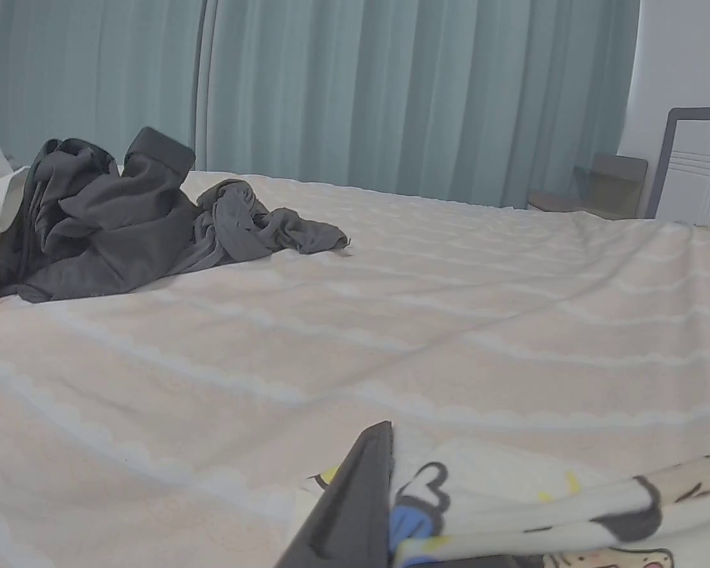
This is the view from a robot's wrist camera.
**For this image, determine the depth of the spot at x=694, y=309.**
Estimated at 28.7cm.

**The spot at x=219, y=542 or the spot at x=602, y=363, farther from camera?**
It's the spot at x=602, y=363.

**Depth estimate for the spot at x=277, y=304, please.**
Close to 30.6cm.

